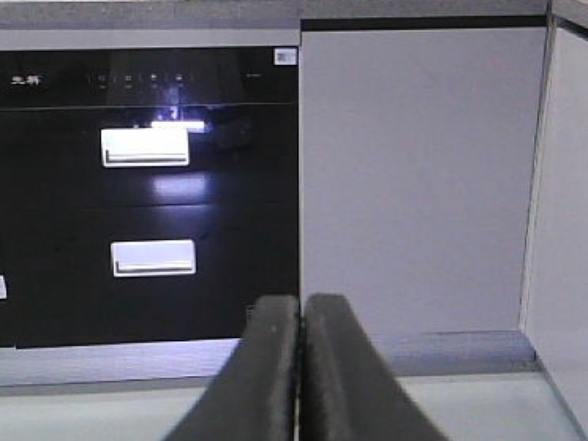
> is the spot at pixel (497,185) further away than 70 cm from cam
Yes
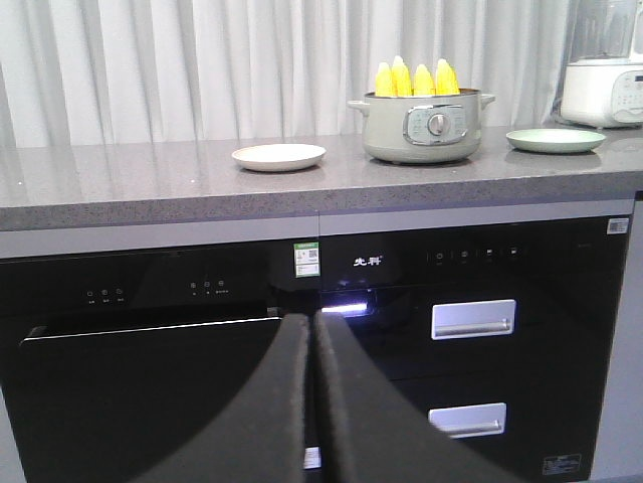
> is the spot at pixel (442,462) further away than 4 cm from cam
Yes
